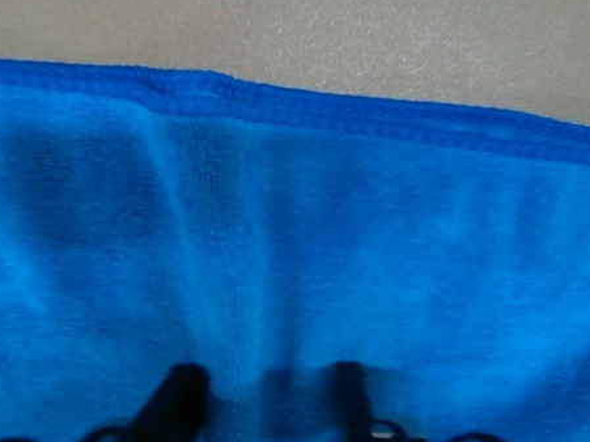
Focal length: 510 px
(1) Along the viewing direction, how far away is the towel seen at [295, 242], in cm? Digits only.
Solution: 14.8
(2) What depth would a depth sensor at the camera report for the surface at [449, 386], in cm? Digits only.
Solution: 15.3
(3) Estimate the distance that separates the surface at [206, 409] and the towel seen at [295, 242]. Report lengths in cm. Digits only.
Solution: 5.7
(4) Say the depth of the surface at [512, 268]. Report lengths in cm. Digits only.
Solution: 14.8
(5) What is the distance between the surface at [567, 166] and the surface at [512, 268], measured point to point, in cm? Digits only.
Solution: 3.3
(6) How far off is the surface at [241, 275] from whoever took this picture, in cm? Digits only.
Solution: 14.5
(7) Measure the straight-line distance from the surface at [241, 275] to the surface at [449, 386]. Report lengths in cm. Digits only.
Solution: 7.1
